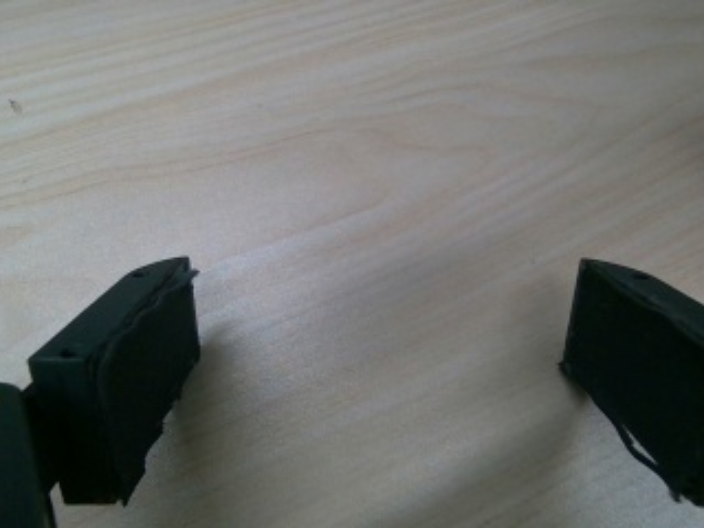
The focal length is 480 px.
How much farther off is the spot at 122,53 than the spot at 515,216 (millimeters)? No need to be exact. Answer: 27 millimetres.
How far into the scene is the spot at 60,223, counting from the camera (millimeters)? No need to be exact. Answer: 118 millimetres.
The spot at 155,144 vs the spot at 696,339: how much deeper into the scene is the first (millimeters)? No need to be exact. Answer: 67 millimetres.
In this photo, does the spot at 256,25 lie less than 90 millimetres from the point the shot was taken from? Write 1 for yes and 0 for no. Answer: 0
